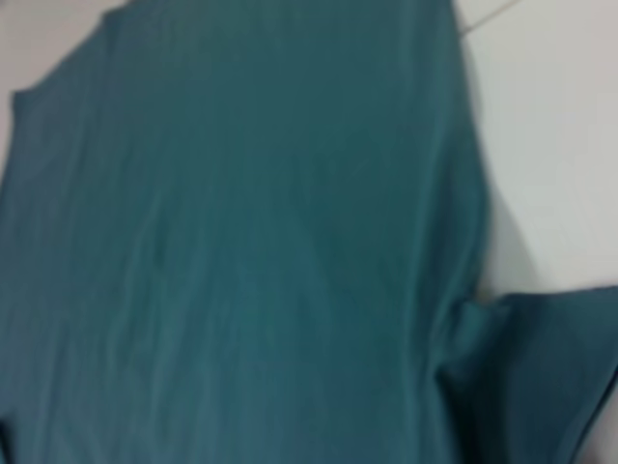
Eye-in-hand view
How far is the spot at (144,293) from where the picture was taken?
roughly 401 millimetres
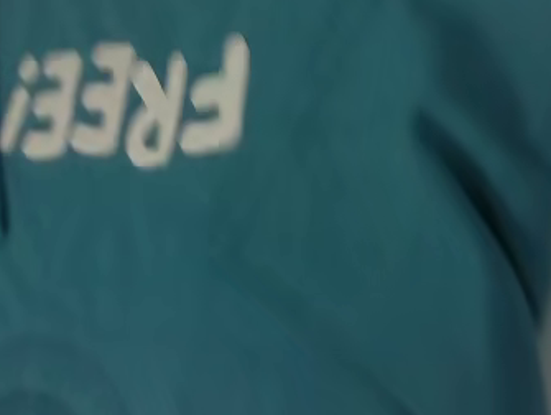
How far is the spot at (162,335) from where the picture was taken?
roughly 404 millimetres
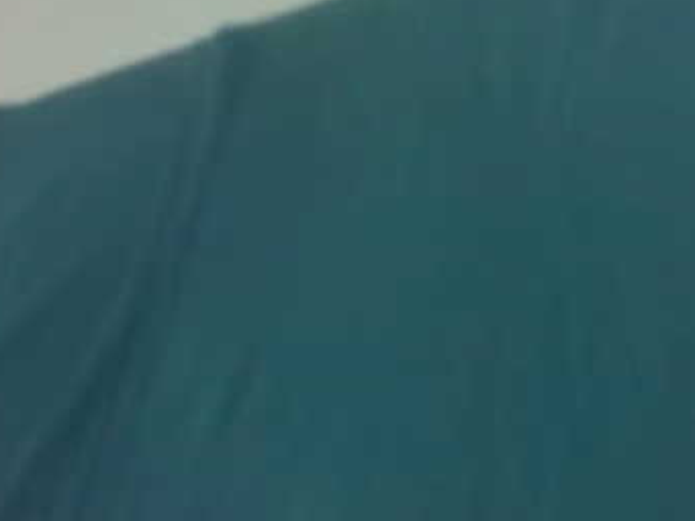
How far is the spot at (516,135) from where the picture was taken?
roughly 472 millimetres
